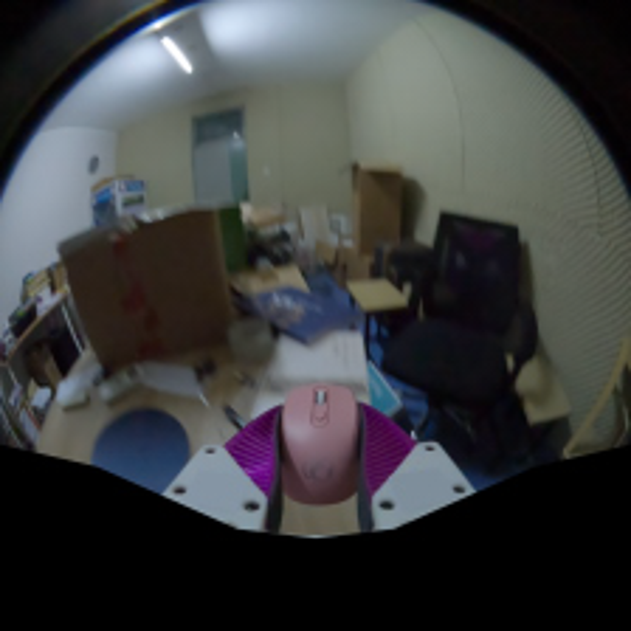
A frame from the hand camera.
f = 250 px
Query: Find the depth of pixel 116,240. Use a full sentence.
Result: From the lens, pixel 116,240 is about 0.361 metres away.
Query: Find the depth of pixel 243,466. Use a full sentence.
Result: From the lens, pixel 243,466 is about 0.089 metres away.
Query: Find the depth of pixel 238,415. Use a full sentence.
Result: From the lens, pixel 238,415 is about 0.347 metres away.
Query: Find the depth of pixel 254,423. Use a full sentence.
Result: From the lens, pixel 254,423 is about 0.125 metres away.
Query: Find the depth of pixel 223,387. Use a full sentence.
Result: From the lens, pixel 223,387 is about 0.422 metres away.
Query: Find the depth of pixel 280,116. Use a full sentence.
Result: From the lens, pixel 280,116 is about 2.804 metres away.
